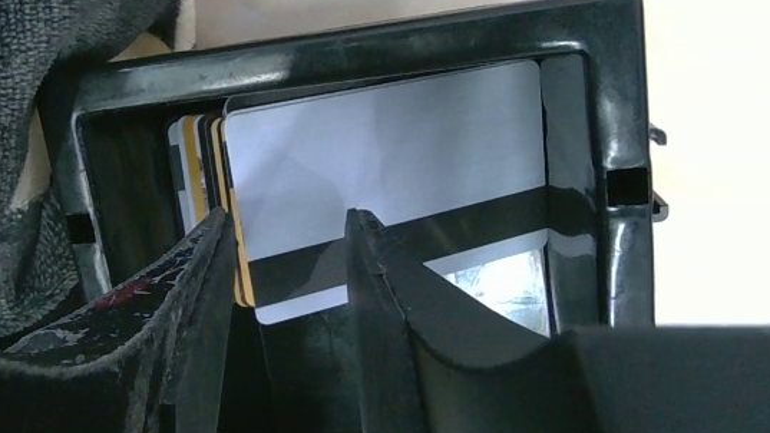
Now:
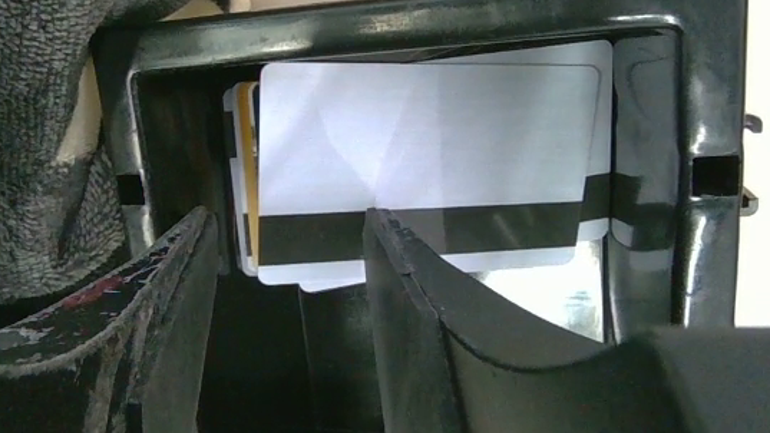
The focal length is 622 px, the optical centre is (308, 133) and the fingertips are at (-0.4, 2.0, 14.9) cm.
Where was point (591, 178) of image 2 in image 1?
[529, 192]
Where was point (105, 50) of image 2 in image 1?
[48, 96]
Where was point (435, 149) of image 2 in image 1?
[376, 167]
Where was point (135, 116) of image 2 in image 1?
[81, 157]
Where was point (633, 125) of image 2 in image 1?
[559, 141]
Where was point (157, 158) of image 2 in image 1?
[105, 196]
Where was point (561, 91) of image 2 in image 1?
[494, 110]
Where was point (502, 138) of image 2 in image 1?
[445, 156]
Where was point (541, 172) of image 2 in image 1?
[481, 188]
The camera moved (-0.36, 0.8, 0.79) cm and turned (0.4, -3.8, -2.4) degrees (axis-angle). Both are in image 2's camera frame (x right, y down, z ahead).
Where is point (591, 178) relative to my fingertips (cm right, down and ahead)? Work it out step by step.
Same point in image 1: (529, 192)
Lens distortion: small
With the camera's turn undone = (529, 192) rotated by (-0.4, 3.8, 2.4) degrees = (574, 208)
Shift in y = 208 − 178 = 30 px
Pixels from centre = 208 − 133 = 75 px
Depth = (focal length × move down − pixels from centre × move ahead) ÷ shift = (622 × 0.8 − 75 × 0.79) ÷ 30 = (497.6 − 59.25) ÷ 30 = 438.35 ÷ 30 = 14.6 cm
Right of the camera = (x − centre x) × depth ÷ focal length = (591 − 308) × 14.6 ÷ 622 = 6.6 cm
Down from the camera = (y − centre y) × depth ÷ focal length = (178 − 133) × 14.6 ÷ 622 = 1.1 cm
Offset = (right, down, depth) − fingertips = (6.6, 1.1, 14.6) − (-0.4, 2.0, 14.9) = (7.0, -0.9, -0.3) cm
Would the fingertips close on that exact spot? no
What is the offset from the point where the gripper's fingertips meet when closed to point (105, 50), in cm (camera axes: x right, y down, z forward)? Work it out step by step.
Same point in image 1: (48, 96)
Lens distortion: small
With the camera's turn undone = (48, 96) rotated by (-0.4, 3.8, 2.4) degrees = (97, 91)
Shift in y = 91 − 50 = 41 px
Pixels from centre = 91 − 133 = -42 px
Depth = (focal length × move down − pixels from centre × move ahead) ÷ shift = (622 × 0.8 − (-42) × 0.79) ÷ 41 = (497.6 − (-33.18)) ÷ 41 = 530.78 ÷ 41 = 12.9 cm
Right of the camera = (x − centre x) × depth ÷ focal length = (105 − 308) × 12.9 ÷ 622 = -4.2 cm
Down from the camera = (y − centre y) × depth ÷ focal length = (50 − 133) × 12.9 ÷ 622 = -1.7 cm
Offset = (right, down, depth) − fingertips = (-4.2, -1.7, 12.9) − (-0.4, 2.0, 14.9) = (-3.8, -3.7, -2.0) cm
Would the fingertips close on that exact spot? no
